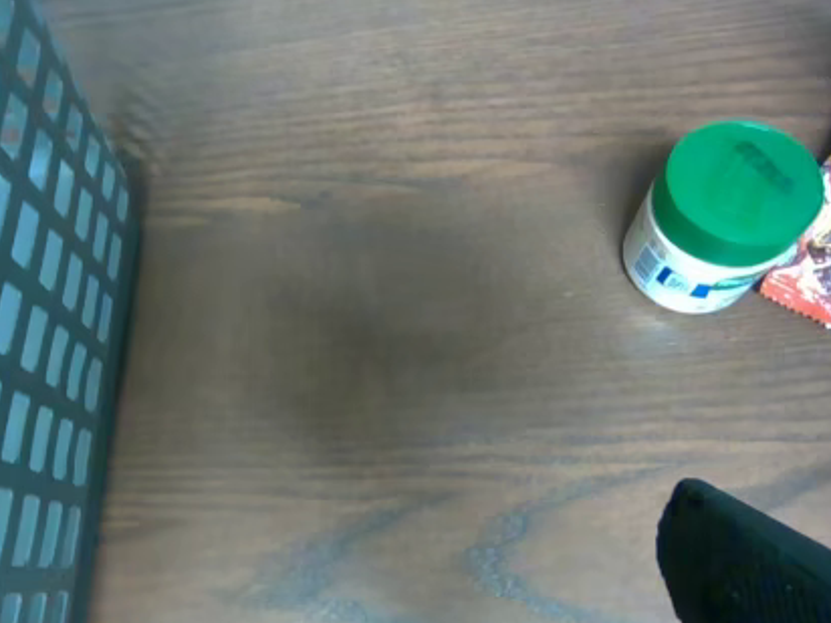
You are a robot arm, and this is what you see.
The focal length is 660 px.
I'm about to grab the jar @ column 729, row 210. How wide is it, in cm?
6.5 cm
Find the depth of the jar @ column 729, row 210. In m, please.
0.286 m
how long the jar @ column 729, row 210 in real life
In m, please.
0.098 m
